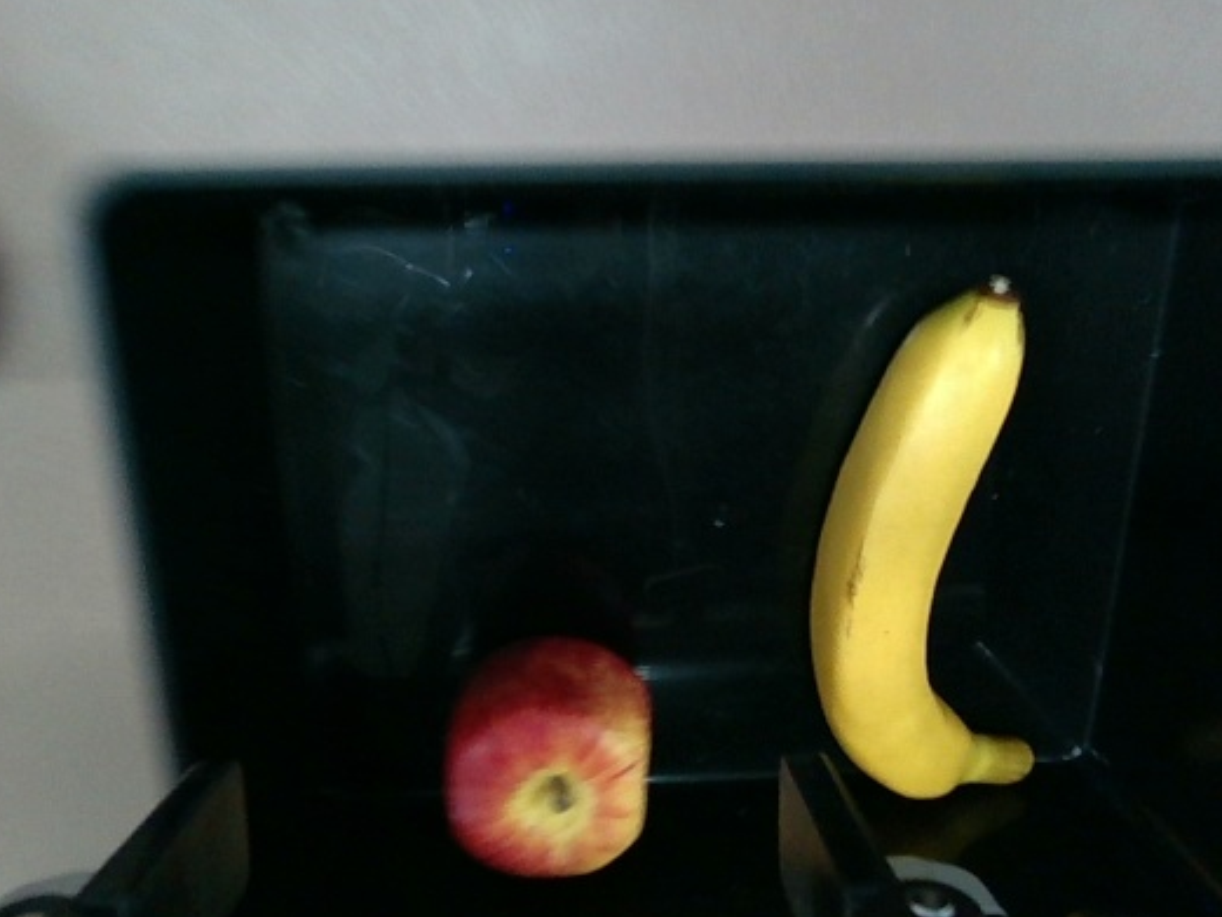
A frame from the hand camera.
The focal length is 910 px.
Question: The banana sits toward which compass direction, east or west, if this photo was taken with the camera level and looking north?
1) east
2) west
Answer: 1)

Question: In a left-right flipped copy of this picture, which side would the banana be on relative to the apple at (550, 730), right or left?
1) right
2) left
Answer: 2)

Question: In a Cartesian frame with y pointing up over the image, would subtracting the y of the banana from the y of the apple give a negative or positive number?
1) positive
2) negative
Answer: 2)

